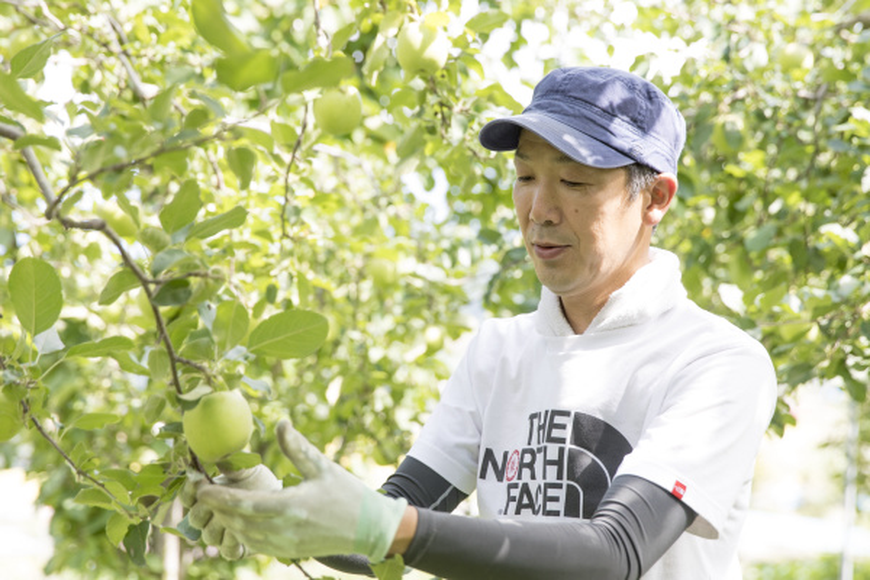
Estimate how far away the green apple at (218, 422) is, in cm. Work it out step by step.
Edge pixels: (186, 441), (250, 408)
Actual span ≈ 7.8 cm
Span in pixels = sqrt((250 - 186)^2 + (441 - 408)^2) = 72 px
Focal length ≈ 950 px
Distance from the camera = focal length * actual span / span in pixels = 950 * 7.8 / 72 = 102.9 cm
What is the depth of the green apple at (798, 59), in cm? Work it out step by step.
Edge pixels: (778, 57), (813, 57)
Actual span ≈ 9.5 cm
Span in pixels = 813 - 778 = 35 px
Distance from the camera = focal length * actual span / span in pixels = 950 * 9.5 / 35 = 257.9 cm
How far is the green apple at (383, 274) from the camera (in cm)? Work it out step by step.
Edge pixels: (366, 272), (397, 272)
Actual span ≈ 8.3 cm
Span in pixels = 397 - 366 = 31 px
Distance from the camera = focal length * actual span / span in pixels = 950 * 8.3 / 31 = 254.4 cm
